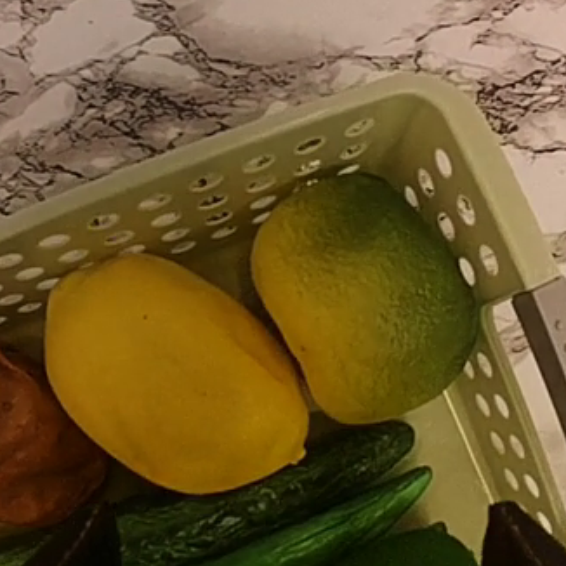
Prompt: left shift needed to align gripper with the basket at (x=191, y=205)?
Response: Yes.

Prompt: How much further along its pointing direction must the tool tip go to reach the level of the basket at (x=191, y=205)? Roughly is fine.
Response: 9 cm.

